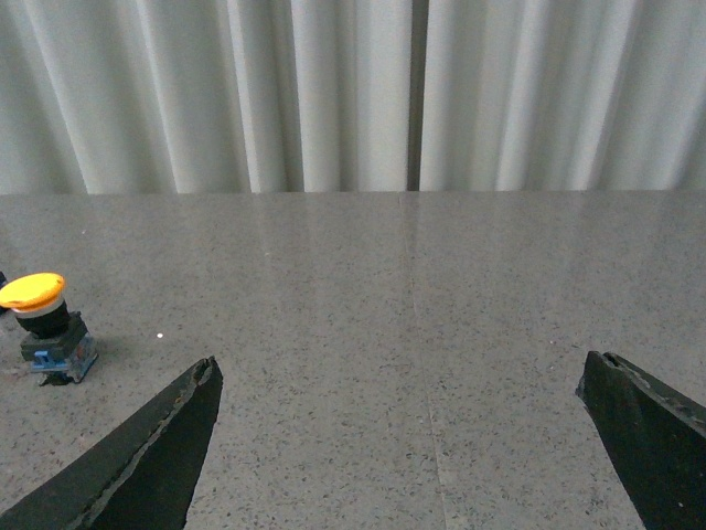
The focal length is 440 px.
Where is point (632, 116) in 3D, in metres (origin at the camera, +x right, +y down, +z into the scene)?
(0.411, -0.226, 0.641)

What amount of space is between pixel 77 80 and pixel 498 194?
62.3cm

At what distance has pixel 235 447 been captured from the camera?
0.899 feet

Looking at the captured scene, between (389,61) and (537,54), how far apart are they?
0.645 feet

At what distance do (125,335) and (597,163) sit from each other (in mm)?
665

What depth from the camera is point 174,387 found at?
0.280 feet

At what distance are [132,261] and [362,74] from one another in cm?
39.7

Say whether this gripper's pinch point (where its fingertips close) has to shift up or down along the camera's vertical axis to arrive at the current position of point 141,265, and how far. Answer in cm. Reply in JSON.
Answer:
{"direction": "up", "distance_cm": 2.8}

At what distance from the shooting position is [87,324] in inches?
15.21

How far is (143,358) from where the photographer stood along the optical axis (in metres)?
0.347

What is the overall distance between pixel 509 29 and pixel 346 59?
0.221m

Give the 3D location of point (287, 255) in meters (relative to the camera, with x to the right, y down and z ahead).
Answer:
(-0.074, -0.016, 0.493)

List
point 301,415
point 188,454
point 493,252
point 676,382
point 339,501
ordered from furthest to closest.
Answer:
point 493,252 → point 676,382 → point 301,415 → point 339,501 → point 188,454

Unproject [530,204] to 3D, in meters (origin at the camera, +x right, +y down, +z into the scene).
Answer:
(0.249, -0.092, 0.619)

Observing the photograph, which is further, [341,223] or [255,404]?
[341,223]

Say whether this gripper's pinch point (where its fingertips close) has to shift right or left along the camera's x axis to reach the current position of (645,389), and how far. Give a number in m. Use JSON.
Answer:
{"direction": "right", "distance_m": 0.047}

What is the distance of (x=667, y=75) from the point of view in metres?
0.605

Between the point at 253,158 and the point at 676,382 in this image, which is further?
the point at 253,158

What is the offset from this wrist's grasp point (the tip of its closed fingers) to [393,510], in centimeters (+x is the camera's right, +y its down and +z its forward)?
(1.4, 10.9, 13.9)

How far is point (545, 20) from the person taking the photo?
56.0cm

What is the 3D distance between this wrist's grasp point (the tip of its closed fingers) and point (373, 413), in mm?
211

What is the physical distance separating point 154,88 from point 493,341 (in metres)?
0.577

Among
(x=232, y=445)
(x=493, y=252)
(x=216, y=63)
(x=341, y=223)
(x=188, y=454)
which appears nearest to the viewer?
(x=188, y=454)

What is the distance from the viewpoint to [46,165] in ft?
2.273

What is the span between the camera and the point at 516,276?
450mm

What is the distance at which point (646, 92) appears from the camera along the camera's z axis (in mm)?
621

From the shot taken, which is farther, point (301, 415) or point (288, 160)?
point (288, 160)
